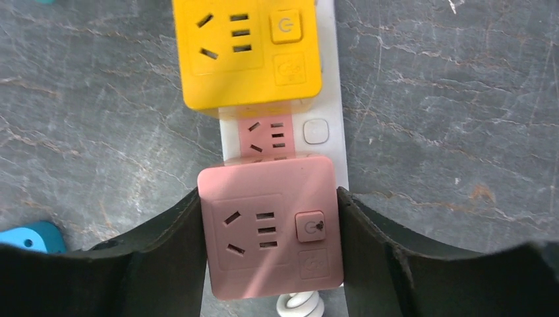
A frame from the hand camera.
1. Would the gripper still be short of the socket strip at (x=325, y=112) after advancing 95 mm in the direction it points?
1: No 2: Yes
1
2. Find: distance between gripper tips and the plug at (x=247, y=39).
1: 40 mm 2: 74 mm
2
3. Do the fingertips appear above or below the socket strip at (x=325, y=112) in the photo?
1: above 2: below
2
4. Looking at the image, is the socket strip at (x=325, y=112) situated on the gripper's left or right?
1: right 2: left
1
